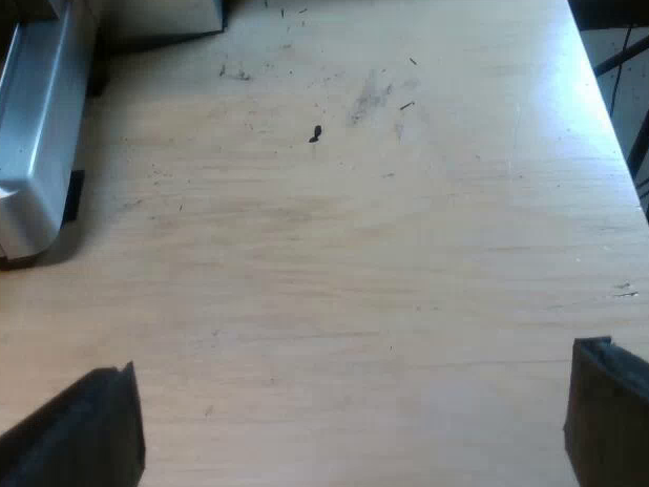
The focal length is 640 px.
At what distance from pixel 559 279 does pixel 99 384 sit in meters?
0.25

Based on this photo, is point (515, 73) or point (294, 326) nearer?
point (294, 326)

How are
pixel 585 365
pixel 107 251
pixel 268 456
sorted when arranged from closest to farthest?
pixel 585 365
pixel 268 456
pixel 107 251

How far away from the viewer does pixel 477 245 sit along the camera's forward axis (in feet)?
1.05

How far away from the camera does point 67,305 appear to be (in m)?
0.33

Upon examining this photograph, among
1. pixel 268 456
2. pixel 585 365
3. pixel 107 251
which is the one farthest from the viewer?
pixel 107 251

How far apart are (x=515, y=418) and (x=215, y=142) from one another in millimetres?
225

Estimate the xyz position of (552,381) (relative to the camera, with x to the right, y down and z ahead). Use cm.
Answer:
(9.9, 6.0, 27.7)

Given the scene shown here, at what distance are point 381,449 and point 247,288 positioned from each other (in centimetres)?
10.4

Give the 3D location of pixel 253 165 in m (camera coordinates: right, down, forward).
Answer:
(-0.040, -0.044, 0.366)

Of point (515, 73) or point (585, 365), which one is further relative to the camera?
point (515, 73)

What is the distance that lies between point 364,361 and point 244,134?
0.16m

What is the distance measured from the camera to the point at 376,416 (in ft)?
0.91

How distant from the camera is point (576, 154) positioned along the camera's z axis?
1.127 feet

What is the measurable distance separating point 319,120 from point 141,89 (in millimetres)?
119

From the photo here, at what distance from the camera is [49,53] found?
14.08 inches

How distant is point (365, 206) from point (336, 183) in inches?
0.91

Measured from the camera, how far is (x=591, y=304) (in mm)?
295

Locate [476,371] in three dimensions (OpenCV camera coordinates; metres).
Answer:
(0.067, 0.057, 0.283)

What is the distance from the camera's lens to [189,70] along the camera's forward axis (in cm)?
41.5

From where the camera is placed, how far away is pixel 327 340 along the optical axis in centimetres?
30.0

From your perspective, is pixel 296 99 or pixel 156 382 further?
pixel 296 99

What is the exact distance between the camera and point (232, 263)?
1.084 ft
